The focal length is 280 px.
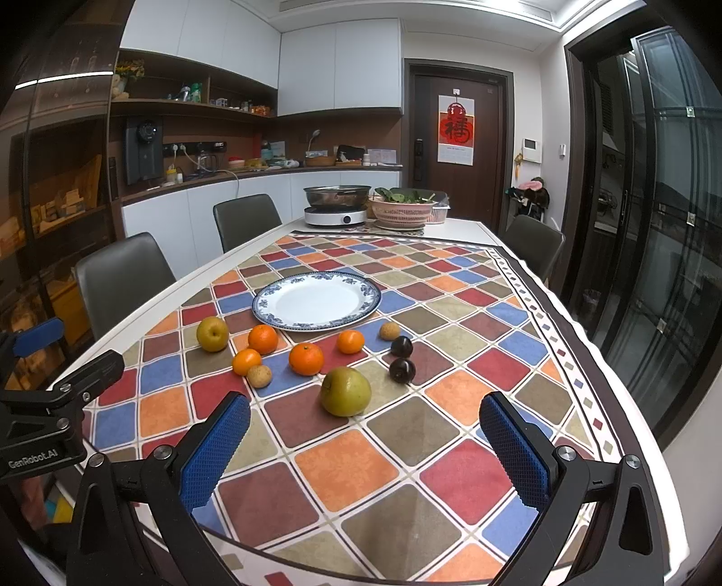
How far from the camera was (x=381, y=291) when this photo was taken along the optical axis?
51.3 centimetres

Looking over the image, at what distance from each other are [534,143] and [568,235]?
36.90 inches

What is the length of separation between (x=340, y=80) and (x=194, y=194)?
1.460 meters

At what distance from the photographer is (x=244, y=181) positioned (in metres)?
1.462

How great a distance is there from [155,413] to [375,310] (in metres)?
0.354

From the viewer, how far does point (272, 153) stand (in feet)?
7.143

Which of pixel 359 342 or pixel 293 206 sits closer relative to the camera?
pixel 359 342

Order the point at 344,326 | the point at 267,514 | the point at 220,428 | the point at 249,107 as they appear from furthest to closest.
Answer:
the point at 249,107, the point at 344,326, the point at 267,514, the point at 220,428

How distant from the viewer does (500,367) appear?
0.322 meters

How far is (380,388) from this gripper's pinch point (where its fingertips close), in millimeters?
175

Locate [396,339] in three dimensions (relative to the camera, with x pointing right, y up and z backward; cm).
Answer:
(3.9, -3.6, -34.5)

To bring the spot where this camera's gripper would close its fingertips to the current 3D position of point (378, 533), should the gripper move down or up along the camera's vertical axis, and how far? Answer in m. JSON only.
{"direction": "down", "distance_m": 0.127}

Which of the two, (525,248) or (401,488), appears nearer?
(401,488)

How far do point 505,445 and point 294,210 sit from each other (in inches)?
92.33

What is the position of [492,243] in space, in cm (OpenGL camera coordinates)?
(44.4, 23.4, -88.2)

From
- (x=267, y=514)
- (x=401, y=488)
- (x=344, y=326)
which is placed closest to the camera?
(x=267, y=514)

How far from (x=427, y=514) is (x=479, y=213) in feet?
8.600

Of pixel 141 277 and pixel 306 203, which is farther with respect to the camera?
pixel 306 203

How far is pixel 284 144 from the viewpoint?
7.041 feet

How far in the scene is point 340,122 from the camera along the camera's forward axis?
1.995m

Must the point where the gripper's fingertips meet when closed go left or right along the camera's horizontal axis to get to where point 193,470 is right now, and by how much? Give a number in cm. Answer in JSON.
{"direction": "left", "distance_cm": 5.1}

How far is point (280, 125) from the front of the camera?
205.5 centimetres

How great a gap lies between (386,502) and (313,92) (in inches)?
95.47

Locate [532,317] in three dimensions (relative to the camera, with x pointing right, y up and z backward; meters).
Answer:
(0.300, -0.012, -0.435)

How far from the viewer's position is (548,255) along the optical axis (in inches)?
26.31

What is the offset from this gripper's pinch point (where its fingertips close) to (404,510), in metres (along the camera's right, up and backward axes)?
(0.029, -0.117, -0.043)

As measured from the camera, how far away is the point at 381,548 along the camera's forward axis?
0.471 feet
